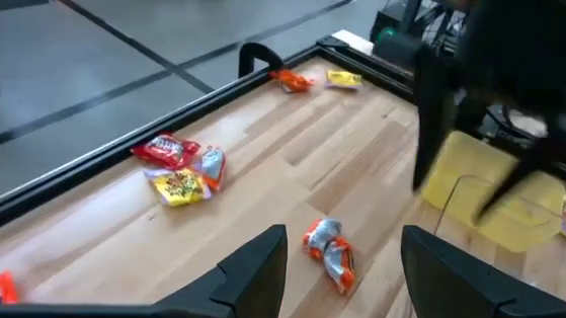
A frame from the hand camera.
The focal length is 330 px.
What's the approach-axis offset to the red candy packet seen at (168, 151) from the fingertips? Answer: 353 mm
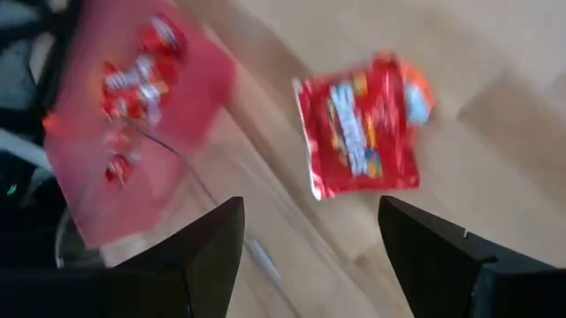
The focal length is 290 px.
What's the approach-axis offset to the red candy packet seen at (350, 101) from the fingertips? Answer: 93 mm
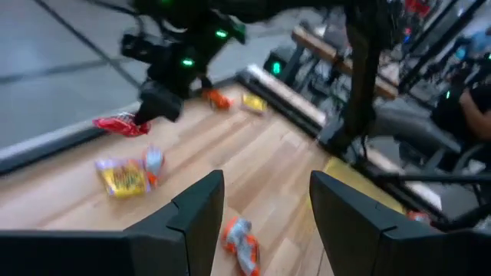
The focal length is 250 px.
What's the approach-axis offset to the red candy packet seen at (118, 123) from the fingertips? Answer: 280 mm
